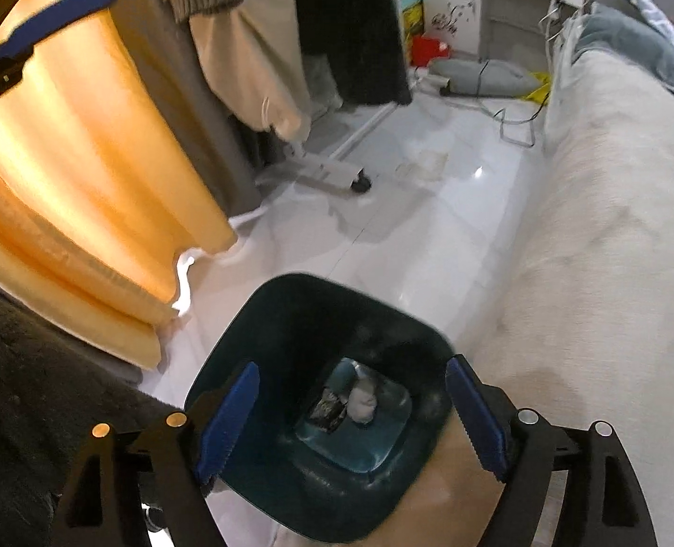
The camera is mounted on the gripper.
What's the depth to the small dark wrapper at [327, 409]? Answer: Roughly 45.3 centimeters.
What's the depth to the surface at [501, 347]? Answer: Roughly 17.0 centimeters.
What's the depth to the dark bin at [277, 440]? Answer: Roughly 41.5 centimeters.
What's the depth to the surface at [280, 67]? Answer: Roughly 35.6 centimeters.
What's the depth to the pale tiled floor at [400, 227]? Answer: Roughly 65.1 centimeters.
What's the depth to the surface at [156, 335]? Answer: Roughly 58.6 centimeters.
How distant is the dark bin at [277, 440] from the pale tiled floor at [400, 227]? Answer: Roughly 51.0 centimeters.
